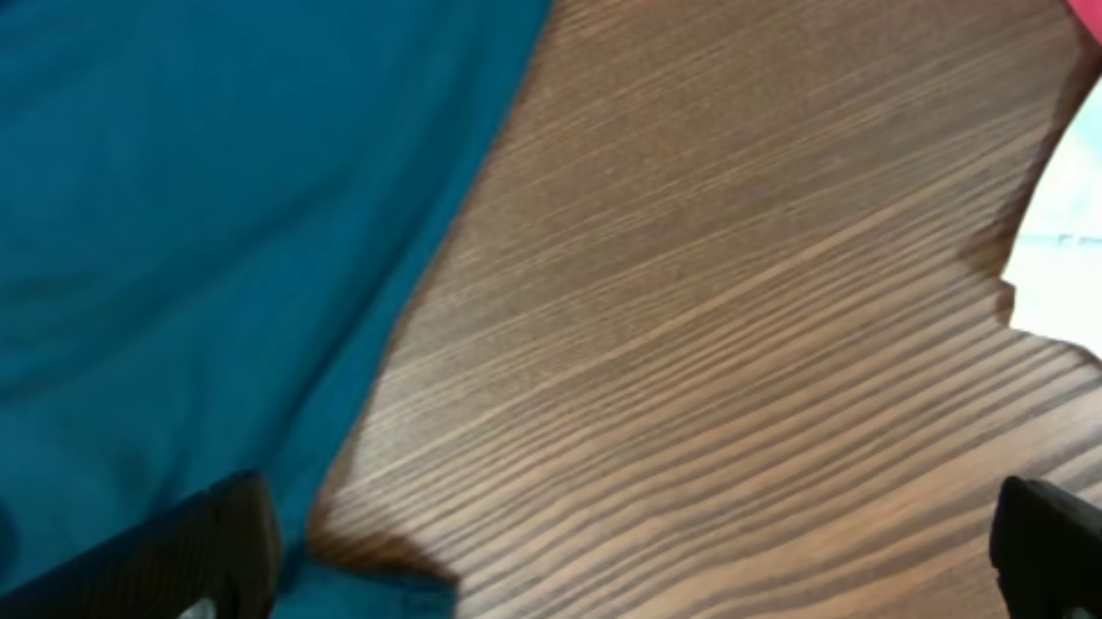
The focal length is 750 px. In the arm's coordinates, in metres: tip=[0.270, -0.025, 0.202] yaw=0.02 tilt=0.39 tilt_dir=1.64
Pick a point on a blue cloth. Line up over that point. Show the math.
Blue cloth: at (235, 5)
Going straight down, the gripper lands at: (662, 301)
Gap right in the picture ≈ -0.179 m
Gap up in the picture ≈ 0.121 m
Picture right, in the arm's axes = (cos(yaw), sin(yaw)) = (cos(0.02), sin(0.02)) = (1.000, 0.020)
Picture up, in the arm's axes = (-sin(yaw), cos(yaw)) = (-0.020, 1.000)
Move = gap right × picture right + gap up × picture up = -0.179 × (1.000, 0.020) + 0.121 × (-0.020, 1.000) = (-0.181, 0.117) m
Target = tip + move = (0.270, -0.025) + (-0.181, 0.117) = (0.089, 0.092) m
Length of the move = √((-0.181)² + 0.117²) = 0.216 m
Lined up before moving (within 0.02 m)? 0.216 ≥ 0.02, so no
